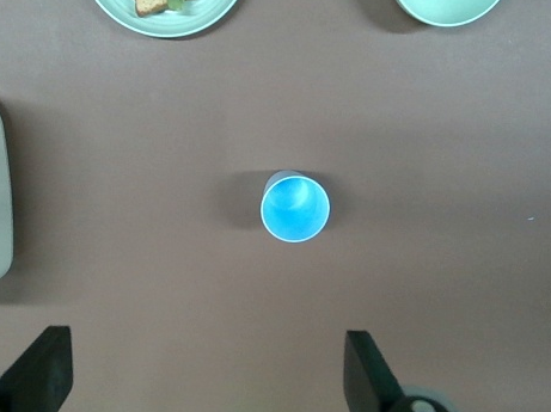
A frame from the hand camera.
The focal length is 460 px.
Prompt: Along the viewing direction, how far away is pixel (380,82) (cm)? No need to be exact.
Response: Roughly 58 cm.

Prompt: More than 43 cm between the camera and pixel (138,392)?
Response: Yes.

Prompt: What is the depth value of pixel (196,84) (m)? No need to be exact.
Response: 0.56 m.

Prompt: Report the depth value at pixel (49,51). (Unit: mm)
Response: I'd say 529 mm.

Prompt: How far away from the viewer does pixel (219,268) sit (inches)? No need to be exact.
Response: Roughly 25 in from the viewpoint.

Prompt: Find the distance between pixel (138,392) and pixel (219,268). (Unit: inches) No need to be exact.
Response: Somewhere around 9 in.

